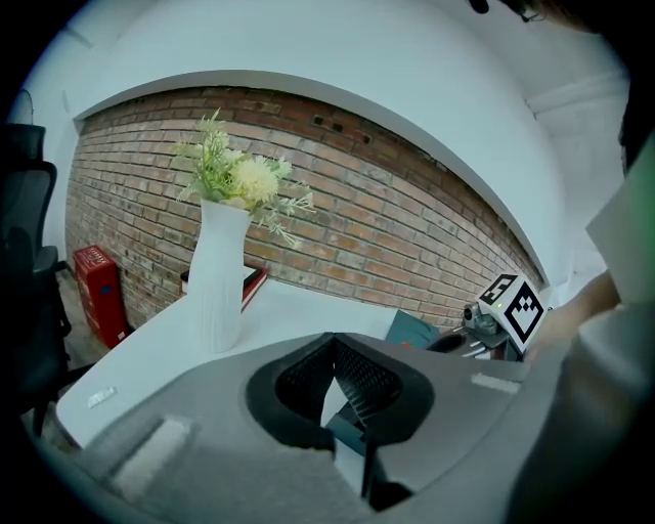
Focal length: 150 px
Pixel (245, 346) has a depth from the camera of 0.24 meters.
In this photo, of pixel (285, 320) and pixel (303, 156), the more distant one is pixel (303, 156).
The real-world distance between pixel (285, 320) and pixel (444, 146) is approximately 0.77 meters.
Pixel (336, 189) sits 0.53 meters from the camera.
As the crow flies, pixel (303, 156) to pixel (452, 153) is 0.55 meters.
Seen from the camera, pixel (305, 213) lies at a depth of 0.53 meters.
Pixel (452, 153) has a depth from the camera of 0.41 meters.
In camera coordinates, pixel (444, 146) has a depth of 0.40 meters.
